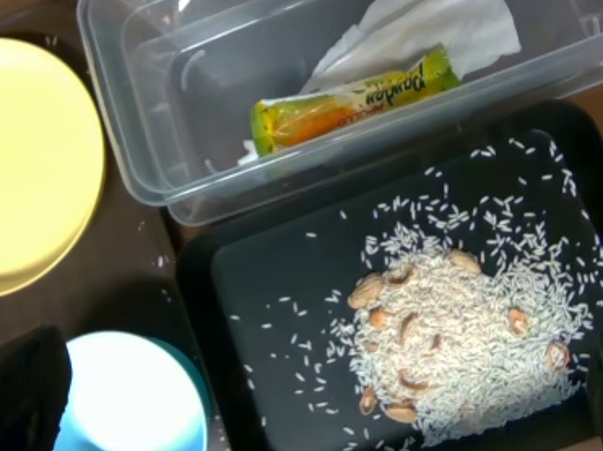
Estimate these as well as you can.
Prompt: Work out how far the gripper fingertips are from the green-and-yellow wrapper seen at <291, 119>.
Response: My estimate: 24.6 centimetres.

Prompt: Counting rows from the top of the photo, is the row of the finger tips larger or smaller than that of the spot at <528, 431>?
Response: The row number is smaller for the finger tips.

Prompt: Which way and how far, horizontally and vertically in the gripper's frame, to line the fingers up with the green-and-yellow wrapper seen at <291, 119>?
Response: Move the gripper 2.1 centimetres left and 3.0 centimetres down.

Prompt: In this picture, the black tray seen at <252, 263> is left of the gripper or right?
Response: Should be left.

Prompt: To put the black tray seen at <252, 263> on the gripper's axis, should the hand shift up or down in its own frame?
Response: In the gripper's frame, the vertical direction toward the black tray seen at <252, 263> is down.

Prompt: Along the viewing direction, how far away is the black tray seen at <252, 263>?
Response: It's about 35.6 centimetres away.

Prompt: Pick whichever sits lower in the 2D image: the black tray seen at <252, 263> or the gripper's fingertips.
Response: The gripper's fingertips are lower in the 2D image.

